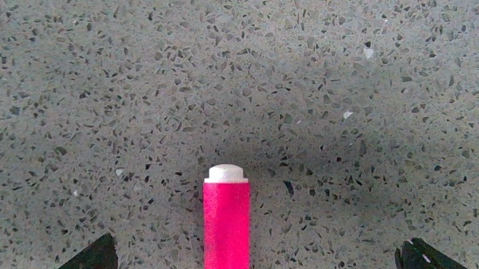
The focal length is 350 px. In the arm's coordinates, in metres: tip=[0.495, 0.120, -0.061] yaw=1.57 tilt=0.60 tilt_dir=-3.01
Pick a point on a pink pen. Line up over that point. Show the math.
Pink pen: pixel (226, 187)
Where the gripper would land: (251, 240)
Gap right in the picture ≈ -0.008 m
Gap up in the picture ≈ 0.017 m
Picture right, in the arm's axes = (cos(yaw), sin(yaw)) = (cos(1.57), sin(1.57)) = (0.001, 1.000)
Picture up, in the arm's axes = (-sin(yaw), cos(yaw)) = (-1.000, 0.001)
Move = gap right · picture right + gap up · picture up = -0.008 · (0.001, 1.000) + 0.017 · (-1.000, 0.001) = (-0.017, -0.008) m
New position = tip + move = (0.495, 0.120) + (-0.017, -0.008) = (0.478, 0.112) m
Length of the move = √((-0.017)² + (-0.008)²) = 0.019 m
Lined up already (within 0.02 m)? 0.019 < 0.02, so yes
